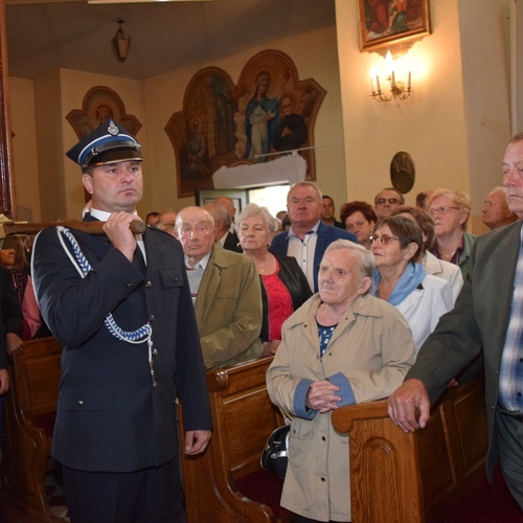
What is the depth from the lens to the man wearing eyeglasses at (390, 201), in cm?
629.3
